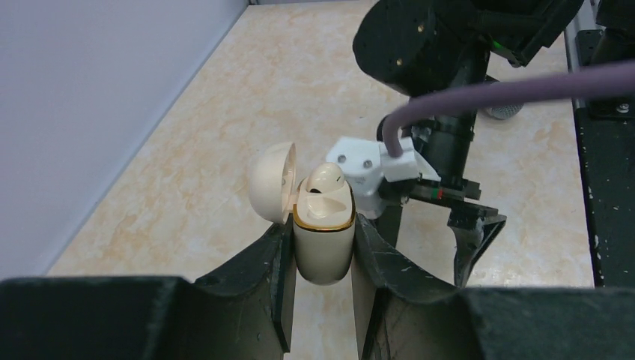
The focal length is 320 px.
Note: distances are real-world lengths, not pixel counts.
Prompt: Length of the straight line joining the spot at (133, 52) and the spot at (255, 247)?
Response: My estimate is 66.2 centimetres.

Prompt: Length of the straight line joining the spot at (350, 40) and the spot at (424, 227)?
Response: My estimate is 44.1 centimetres.

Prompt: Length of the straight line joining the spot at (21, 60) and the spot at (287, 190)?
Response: My estimate is 56.0 centimetres.

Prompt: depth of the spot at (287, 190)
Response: Roughly 11.4 centimetres.

